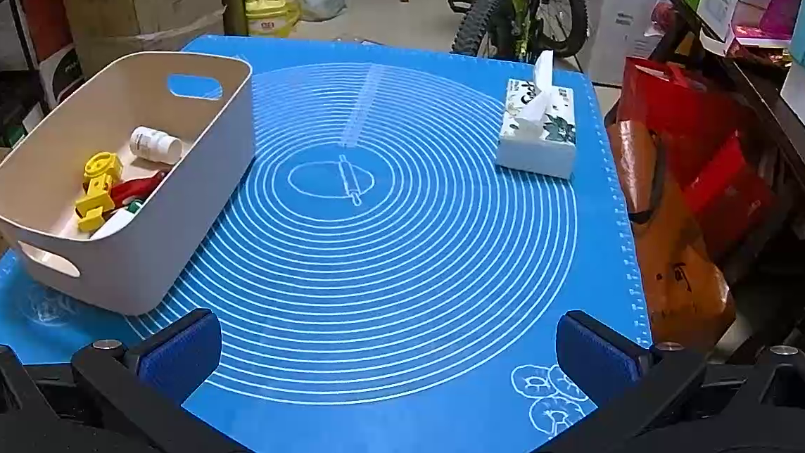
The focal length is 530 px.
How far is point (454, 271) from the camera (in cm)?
50.8
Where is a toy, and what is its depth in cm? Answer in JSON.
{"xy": [103, 168], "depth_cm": 53.7}
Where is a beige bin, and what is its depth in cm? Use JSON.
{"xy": [123, 273], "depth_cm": 39.1}
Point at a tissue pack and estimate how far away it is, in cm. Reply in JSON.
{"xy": [545, 149], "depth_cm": 59.3}
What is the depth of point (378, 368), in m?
0.424
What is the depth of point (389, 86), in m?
0.759
